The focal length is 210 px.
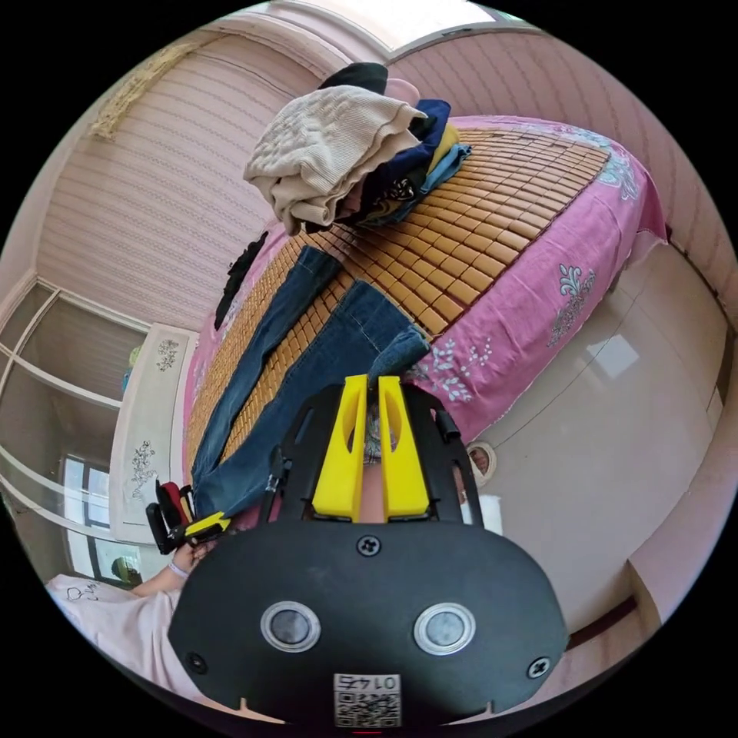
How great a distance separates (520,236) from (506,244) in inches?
0.85

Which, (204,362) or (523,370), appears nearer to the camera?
(523,370)

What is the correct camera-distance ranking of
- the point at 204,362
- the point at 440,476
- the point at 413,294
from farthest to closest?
the point at 204,362 → the point at 413,294 → the point at 440,476

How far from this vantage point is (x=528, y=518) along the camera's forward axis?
0.445 m

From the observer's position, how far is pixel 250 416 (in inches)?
19.54

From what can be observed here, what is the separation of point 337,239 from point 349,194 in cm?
25.3

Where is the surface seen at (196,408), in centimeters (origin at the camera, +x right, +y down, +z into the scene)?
(-105.3, 19.9, 105.0)

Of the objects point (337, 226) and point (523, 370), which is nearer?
point (523, 370)

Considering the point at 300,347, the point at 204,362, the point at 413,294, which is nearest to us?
the point at 413,294

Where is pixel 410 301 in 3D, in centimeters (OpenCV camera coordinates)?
(5.4, -10.0, 27.8)

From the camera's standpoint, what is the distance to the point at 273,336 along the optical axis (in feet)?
1.700

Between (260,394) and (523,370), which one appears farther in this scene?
(260,394)

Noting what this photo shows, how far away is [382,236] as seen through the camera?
36.1cm

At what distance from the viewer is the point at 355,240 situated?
0.414 metres

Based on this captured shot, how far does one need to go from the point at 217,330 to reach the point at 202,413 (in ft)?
1.770

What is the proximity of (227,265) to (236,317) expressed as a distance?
1150 mm

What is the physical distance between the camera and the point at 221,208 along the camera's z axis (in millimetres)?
1156

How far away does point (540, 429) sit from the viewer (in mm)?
514

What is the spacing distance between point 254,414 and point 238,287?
3.443ft

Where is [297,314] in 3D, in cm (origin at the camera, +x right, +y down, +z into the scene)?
(-16.1, -13.6, 45.4)

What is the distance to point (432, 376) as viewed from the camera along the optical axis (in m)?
0.243

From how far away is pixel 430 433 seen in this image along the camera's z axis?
8.1 centimetres

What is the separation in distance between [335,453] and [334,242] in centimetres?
54.7
